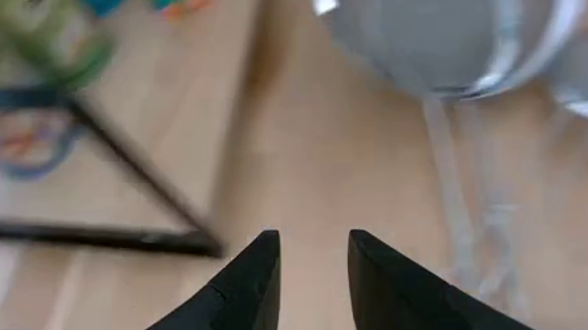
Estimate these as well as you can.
| distance from camera to the surface at (114, 192) | 0.282 m. |
| sensor-to-surface at (248, 259) distance | 0.086 m. |
| the surface at (390, 33) to the surface at (559, 187) dist | 0.147 m. |
| estimated 3D distance, the surface at (159, 108) to the surface at (232, 204) | 0.089 m. |
| the surface at (232, 204) distance from viewpoint | 0.314 m. |
| lens-to-surface at (390, 33) distance | 0.283 m. |
| range to the surface at (390, 58) | 0.283 m. |
